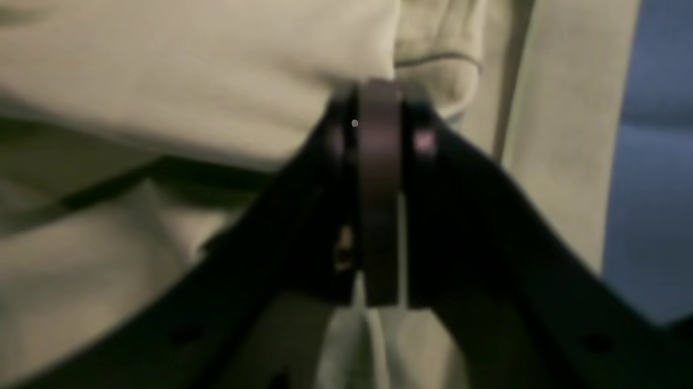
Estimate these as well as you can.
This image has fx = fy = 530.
The range offset of the point at (684, 116) beyond the point at (582, 348) is 0.110 metres.
From the lens, the point at (632, 176) is about 0.168 metres away.
Looking through the camera, the point at (634, 41) is about 0.169 metres away.
The distance separating the point at (644, 121) and the point at (453, 66) is roughly 0.072 metres.
